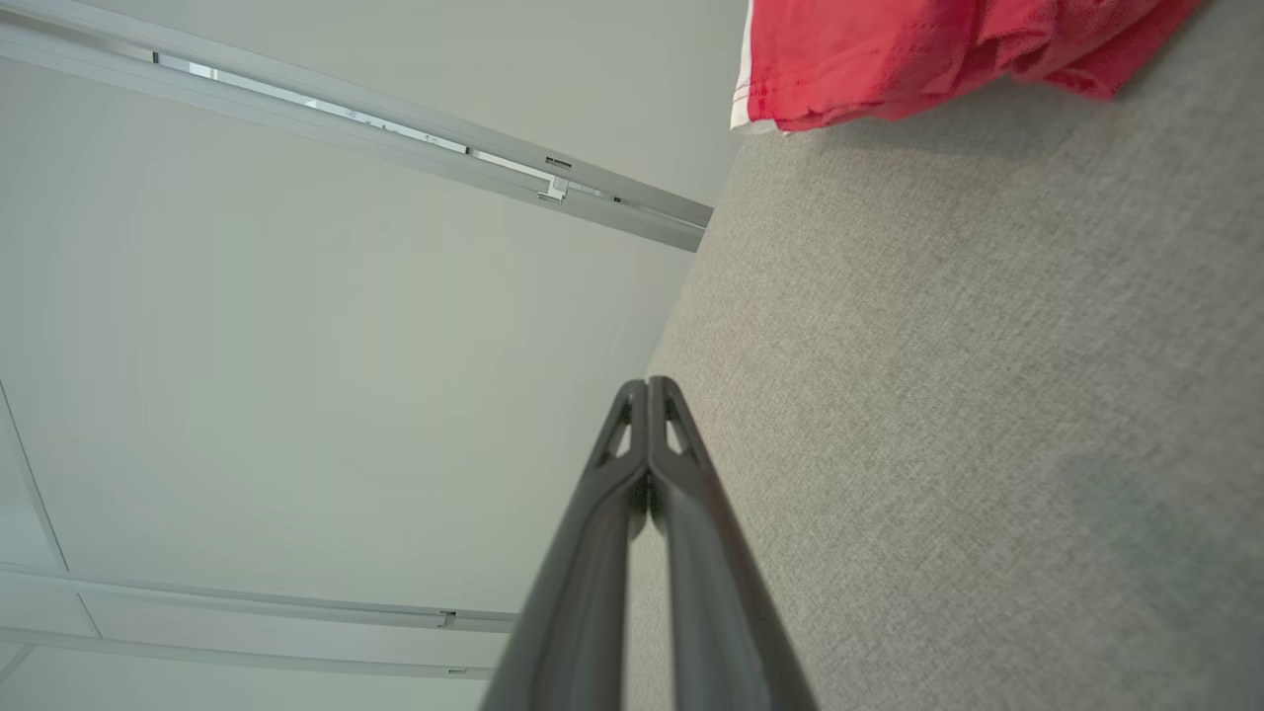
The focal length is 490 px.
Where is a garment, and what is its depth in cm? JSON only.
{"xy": [889, 49], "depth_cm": 12.6}
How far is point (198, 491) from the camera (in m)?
0.87
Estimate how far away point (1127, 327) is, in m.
0.11
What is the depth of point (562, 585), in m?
0.06
